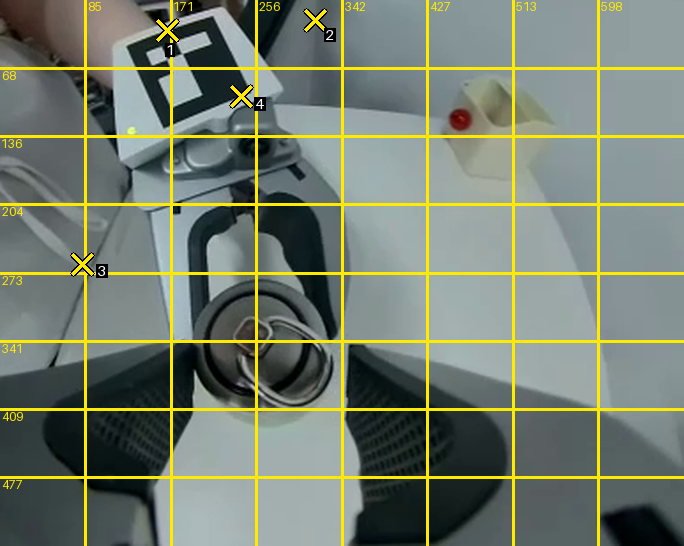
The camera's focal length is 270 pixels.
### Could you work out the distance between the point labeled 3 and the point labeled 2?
116.0 centimeters

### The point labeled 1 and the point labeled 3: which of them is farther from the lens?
the point labeled 3

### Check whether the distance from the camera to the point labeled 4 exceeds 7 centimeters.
yes

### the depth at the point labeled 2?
76.9 centimeters

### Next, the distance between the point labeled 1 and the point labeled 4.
5.7 centimeters

